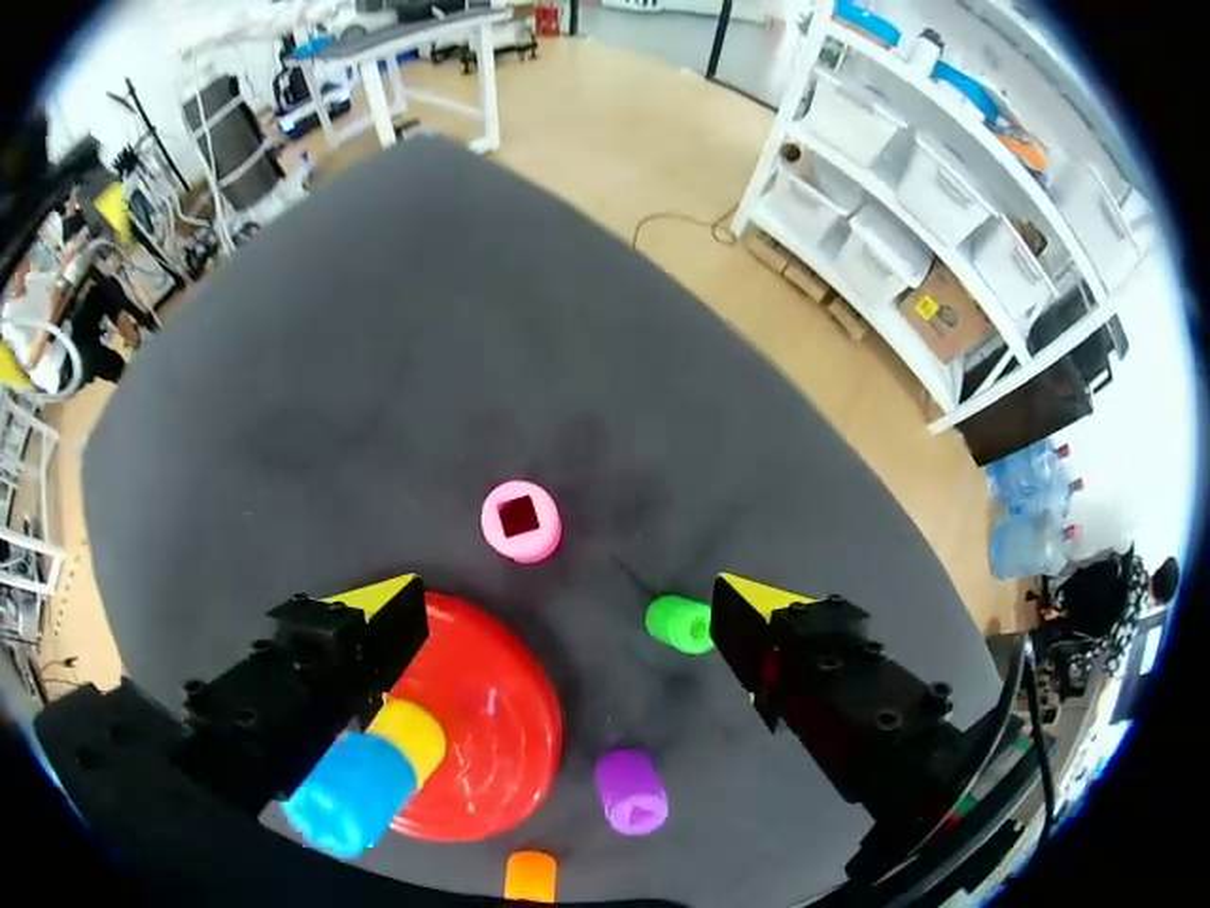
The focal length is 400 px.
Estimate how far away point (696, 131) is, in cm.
157.9
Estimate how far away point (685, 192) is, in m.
1.361
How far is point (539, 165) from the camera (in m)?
1.397
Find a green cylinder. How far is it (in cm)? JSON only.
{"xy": [677, 623], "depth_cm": 16.6}
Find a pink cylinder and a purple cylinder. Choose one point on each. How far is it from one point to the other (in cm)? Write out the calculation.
Pink cylinder: at (518, 519), depth ~ 18.1 cm
Purple cylinder: at (619, 770), depth ~ 16.5 cm
Offset in the image plane ~ 15.4 cm
Depth offset = 18.1 - 16.5 = 1.6 cm
Distance = sqrt(offset in the image plane**2 + depth offset**2) = sqrt(15.4**2 + 1.6**2) = 15.5 cm
